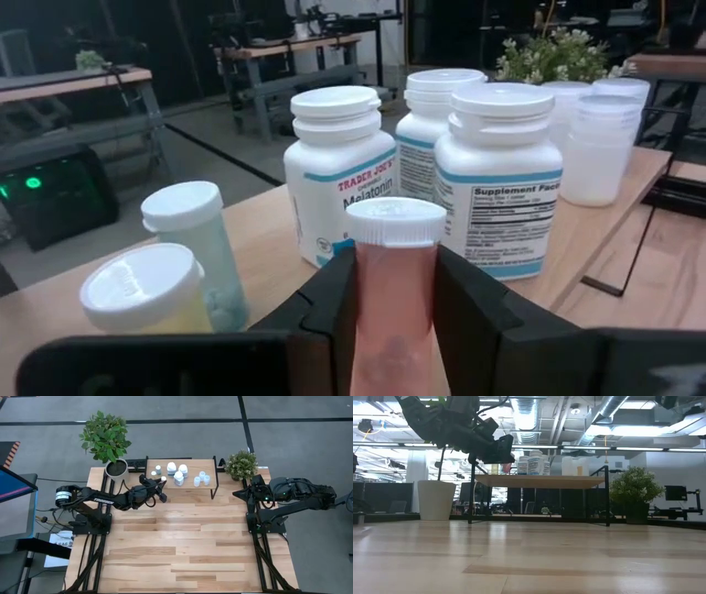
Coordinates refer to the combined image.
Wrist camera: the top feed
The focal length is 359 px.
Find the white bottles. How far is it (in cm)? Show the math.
Location: (499, 170)
Endpoints: (435, 182), (560, 182)
Apparent size = 560 - 435 = 125 px
True size ~ 4.9 cm
Distance = focal length * true size / apparent size = 359 * 4.9 / 125 = 14.1 cm
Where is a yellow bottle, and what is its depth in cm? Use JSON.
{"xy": [144, 292], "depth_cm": 8.7}
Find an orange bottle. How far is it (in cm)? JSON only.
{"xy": [394, 274], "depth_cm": 9.1}
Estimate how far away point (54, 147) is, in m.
2.39
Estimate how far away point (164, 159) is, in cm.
301.9
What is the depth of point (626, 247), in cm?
40.9
